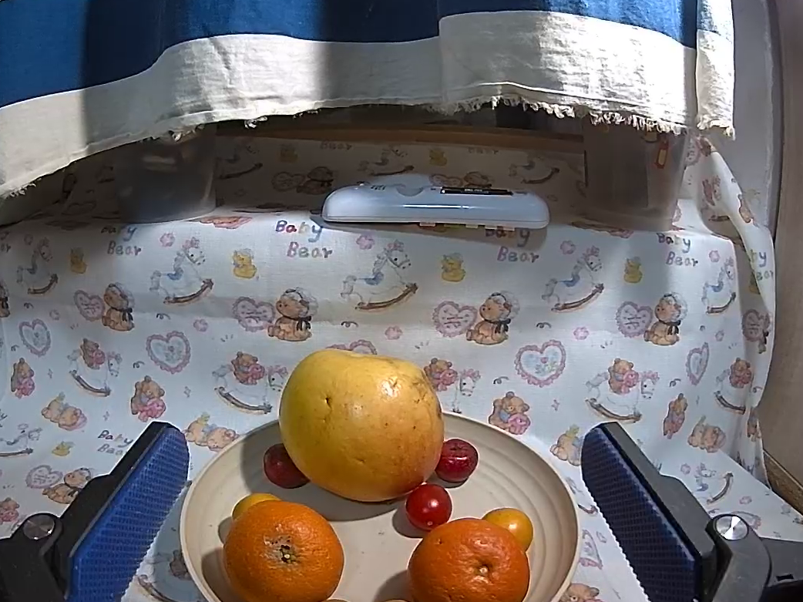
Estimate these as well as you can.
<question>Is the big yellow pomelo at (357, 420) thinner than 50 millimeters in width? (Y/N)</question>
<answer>N.</answer>
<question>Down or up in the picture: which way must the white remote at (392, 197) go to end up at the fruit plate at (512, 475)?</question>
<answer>down</answer>
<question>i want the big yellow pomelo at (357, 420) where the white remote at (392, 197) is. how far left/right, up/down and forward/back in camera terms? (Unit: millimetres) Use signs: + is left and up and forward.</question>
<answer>-17, +117, +67</answer>
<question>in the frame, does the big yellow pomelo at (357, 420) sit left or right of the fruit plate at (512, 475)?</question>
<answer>left</answer>
